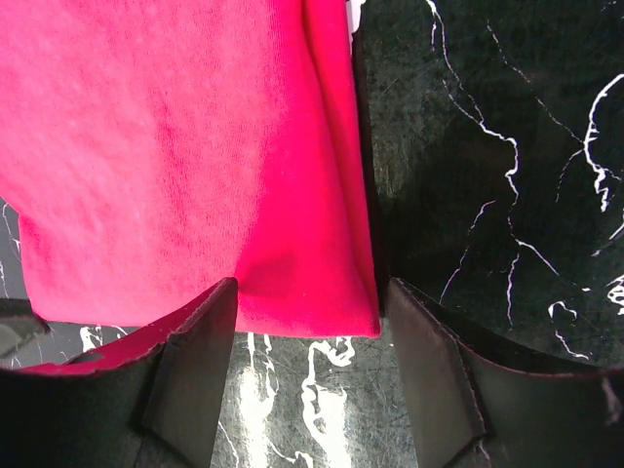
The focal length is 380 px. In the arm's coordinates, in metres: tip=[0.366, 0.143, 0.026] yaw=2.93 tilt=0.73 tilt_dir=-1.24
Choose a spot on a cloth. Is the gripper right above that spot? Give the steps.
Cloth: pixel (180, 146)
Where the gripper would land: (311, 287)
Gap right in the image ≈ -0.057 m
Gap up in the image ≈ 0.054 m
Image right, in the arm's axes = (cos(yaw), sin(yaw)) = (cos(2.93), sin(2.93)) = (-0.978, 0.210)
Image up, in the arm's axes = (-sin(yaw), cos(yaw)) = (-0.210, -0.978)
Move = gap right × image right + gap up × image up = -0.057 × (-0.978, 0.210) + 0.054 × (-0.210, -0.978) = (0.044, -0.065) m
Target = tip + move = (0.366, 0.143) + (0.044, -0.065) = (0.410, 0.078) m
Distance to move = √(0.044² + (-0.065)²) = 0.078 m
Lined up (within 0.02 m)? 0.078 ≥ 0.02, so no
